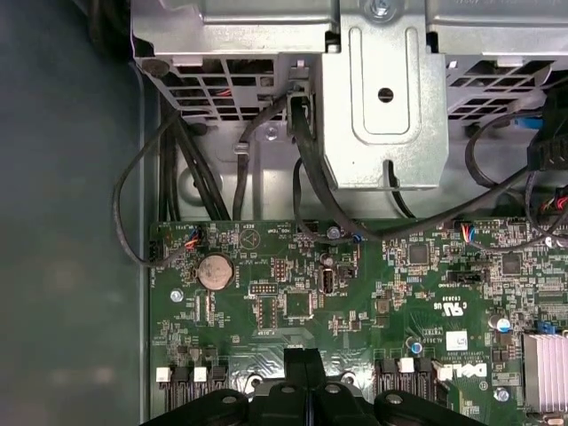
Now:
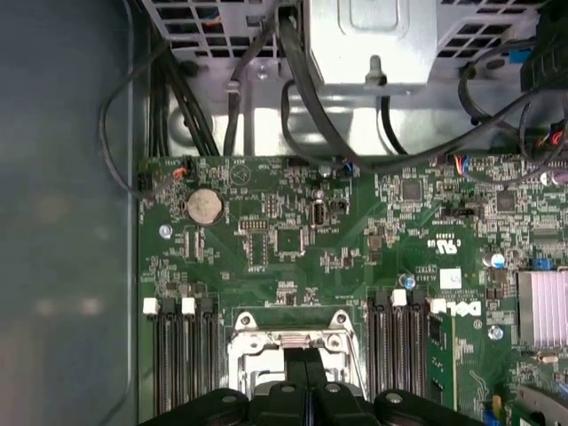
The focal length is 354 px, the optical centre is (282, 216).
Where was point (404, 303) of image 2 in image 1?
[411, 370]
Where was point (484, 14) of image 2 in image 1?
[491, 92]
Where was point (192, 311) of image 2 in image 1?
[203, 380]
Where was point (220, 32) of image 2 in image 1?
[231, 104]
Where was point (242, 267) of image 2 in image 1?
[252, 331]
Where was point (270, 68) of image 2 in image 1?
[278, 129]
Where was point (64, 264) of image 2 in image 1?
[82, 357]
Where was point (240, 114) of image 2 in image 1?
[249, 174]
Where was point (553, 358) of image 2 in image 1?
[558, 420]
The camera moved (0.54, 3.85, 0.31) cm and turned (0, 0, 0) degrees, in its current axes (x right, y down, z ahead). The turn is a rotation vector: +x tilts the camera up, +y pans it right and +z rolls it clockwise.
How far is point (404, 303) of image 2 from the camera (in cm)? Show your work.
Match in image 1: (411, 370)
Lens distortion: small
Without the rotation = (411, 370) rotated by (0, 0, 0) degrees = (411, 370)
Parallax in y = 370 - 303 = 67 px
Pixels from centre = 370 - 216 = 154 px
Depth = (focal length * move down - pixels from centre * move ahead) / parallax = (354 * 3.85 - 154 * 0.31) / 67 = (1362.9 - 47.74) / 67 = 1315.16 / 67 = 19.6 cm
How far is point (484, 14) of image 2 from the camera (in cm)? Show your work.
Match in image 1: (491, 92)
Lens distortion: small
Without the rotation = (491, 92) rotated by (0, 0, 0) degrees = (491, 92)
Parallax in y = 92 - 14 = 78 px
Pixels from centre = 92 - 216 = -124 px
Depth = (focal length * move down - pixels from centre * move ahead) / parallax = (354 * 3.85 - (-124) * 0.31) / 78 = (1362.9 - (-38.44)) / 78 = 1401.34 / 78 = 18.0 cm
